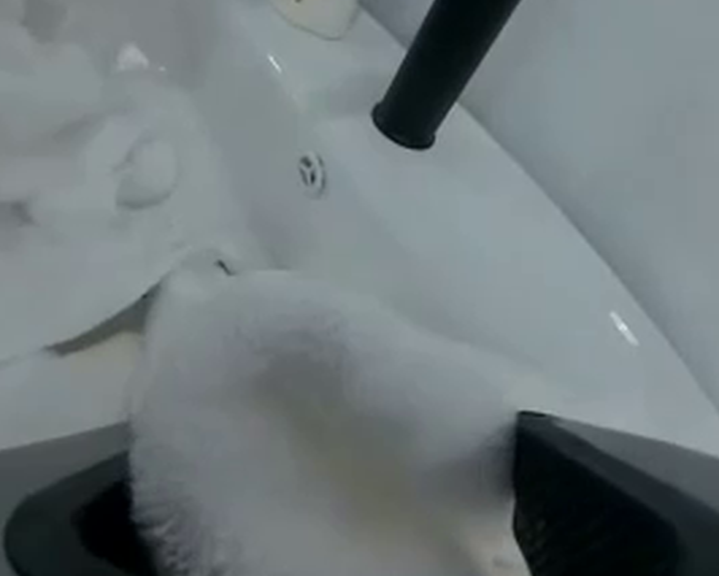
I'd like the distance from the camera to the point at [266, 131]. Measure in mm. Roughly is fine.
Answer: around 266 mm
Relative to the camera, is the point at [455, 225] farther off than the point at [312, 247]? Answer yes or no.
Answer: no
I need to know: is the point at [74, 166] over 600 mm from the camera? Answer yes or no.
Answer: no
